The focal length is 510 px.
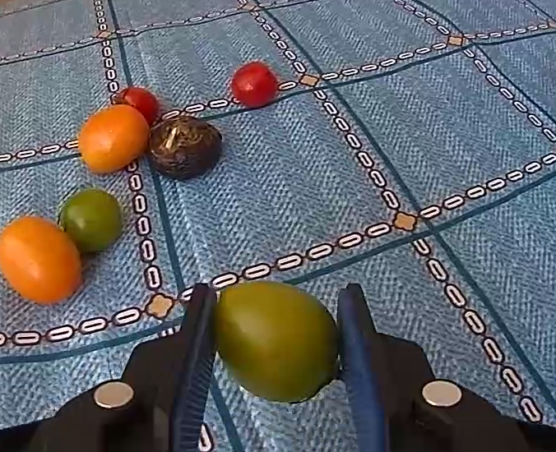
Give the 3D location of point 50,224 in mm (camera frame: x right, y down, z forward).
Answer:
(-102, 1, 213)

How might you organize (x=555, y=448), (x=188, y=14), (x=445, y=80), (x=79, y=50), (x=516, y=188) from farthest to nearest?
(x=188, y=14) → (x=79, y=50) → (x=445, y=80) → (x=516, y=188) → (x=555, y=448)

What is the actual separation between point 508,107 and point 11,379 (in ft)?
1.08

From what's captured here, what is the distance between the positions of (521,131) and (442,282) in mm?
133

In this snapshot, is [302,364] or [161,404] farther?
[302,364]

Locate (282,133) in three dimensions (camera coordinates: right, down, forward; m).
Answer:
(0.003, -0.055, 0.298)

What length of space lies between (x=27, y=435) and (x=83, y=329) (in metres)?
0.14

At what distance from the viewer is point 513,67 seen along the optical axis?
1.113ft

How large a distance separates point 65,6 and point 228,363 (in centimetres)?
44.0

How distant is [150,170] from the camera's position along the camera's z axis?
0.28 m

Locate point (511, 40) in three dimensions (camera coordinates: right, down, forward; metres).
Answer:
(0.193, -0.148, 0.364)

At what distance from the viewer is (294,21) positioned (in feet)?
1.27

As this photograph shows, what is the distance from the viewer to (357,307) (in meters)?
0.11

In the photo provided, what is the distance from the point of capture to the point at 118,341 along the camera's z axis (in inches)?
8.20

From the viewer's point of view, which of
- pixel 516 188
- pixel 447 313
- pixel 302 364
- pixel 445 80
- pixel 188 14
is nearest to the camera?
pixel 302 364

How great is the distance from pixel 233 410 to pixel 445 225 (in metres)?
0.14

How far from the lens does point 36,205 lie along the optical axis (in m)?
0.26

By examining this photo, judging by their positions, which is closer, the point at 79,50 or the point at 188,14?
the point at 79,50

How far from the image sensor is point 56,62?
347 mm

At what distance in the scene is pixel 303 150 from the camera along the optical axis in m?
0.29

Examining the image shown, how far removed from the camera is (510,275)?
0.23m

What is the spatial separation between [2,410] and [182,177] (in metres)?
0.15

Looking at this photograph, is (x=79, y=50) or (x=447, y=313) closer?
(x=447, y=313)
